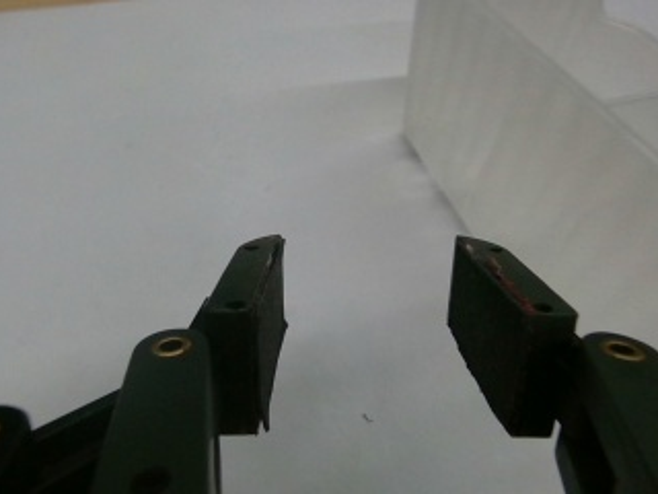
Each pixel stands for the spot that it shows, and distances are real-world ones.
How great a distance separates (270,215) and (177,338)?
0.477ft

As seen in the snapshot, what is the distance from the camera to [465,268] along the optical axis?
9.6cm

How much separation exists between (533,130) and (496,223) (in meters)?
0.05

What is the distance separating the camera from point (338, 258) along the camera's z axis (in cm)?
20.1

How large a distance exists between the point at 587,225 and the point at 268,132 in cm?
16.9

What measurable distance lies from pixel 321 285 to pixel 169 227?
76 mm

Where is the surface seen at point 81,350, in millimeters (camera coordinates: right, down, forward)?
(-93, 39, 166)

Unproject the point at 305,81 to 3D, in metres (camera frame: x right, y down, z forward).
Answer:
(-0.015, -0.106, 0.286)

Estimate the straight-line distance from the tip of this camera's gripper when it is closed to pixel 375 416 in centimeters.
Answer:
7.0

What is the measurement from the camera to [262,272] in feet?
0.29

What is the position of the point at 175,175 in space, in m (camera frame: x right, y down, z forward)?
(-0.078, -0.036, 0.226)

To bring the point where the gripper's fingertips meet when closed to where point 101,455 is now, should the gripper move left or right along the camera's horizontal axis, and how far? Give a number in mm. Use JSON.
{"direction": "left", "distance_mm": 34}

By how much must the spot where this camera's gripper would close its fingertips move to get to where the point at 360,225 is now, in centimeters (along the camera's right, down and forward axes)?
(0.7, -1.8, 10.0)

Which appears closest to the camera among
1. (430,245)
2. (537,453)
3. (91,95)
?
(537,453)

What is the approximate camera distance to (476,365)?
0.09 metres

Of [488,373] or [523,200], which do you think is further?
[523,200]

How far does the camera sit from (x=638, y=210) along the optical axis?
0.13m

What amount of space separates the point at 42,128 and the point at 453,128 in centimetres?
21.8

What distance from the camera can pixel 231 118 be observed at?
0.26 metres

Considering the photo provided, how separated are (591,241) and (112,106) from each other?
0.25 meters

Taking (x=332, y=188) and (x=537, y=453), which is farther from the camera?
(x=332, y=188)

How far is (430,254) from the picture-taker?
206mm

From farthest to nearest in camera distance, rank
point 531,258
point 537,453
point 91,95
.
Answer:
1. point 91,95
2. point 531,258
3. point 537,453

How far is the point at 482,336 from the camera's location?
89 millimetres

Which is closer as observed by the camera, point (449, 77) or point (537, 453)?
point (537, 453)

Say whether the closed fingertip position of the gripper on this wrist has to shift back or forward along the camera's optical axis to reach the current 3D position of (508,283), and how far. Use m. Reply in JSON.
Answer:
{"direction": "back", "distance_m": 0.031}

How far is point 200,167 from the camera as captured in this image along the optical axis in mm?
230
